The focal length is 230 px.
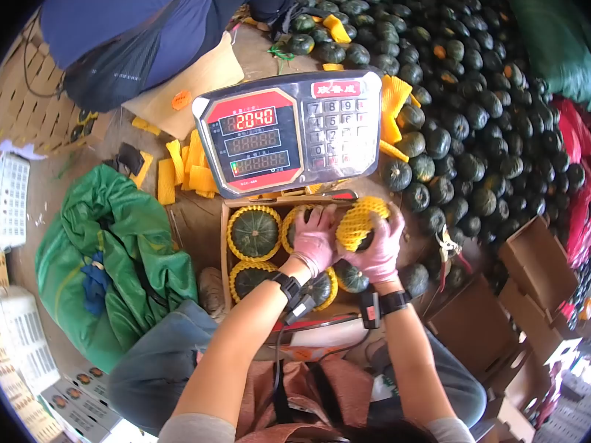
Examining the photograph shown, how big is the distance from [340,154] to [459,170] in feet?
1.928

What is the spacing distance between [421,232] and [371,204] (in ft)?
1.244

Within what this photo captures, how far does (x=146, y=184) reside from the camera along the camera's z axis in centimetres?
62.4

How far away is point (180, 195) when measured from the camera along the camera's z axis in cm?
63.1

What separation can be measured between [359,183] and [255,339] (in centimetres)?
51.5

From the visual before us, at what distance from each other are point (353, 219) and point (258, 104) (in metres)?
0.244

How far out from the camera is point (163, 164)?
61.1 cm

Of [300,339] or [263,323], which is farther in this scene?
[300,339]

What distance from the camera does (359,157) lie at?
1.004 feet

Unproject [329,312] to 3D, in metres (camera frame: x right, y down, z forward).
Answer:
(0.075, 0.202, 0.468)

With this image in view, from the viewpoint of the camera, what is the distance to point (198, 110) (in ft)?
0.768

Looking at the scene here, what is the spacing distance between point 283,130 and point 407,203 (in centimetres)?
50.1

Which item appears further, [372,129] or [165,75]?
[165,75]

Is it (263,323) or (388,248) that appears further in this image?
(388,248)

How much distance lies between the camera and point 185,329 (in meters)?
0.412

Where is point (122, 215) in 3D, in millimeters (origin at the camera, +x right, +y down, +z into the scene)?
(-508, -20, 523)

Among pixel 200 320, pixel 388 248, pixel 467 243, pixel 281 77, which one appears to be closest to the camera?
pixel 281 77

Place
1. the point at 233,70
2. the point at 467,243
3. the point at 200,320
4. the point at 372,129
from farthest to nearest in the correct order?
the point at 467,243 → the point at 233,70 → the point at 200,320 → the point at 372,129

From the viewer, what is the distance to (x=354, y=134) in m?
0.280

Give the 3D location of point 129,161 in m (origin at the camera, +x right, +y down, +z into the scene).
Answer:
(-0.560, -0.202, 0.591)

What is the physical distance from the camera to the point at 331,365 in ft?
1.715

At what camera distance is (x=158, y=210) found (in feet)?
1.871

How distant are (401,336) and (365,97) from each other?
14.57 inches
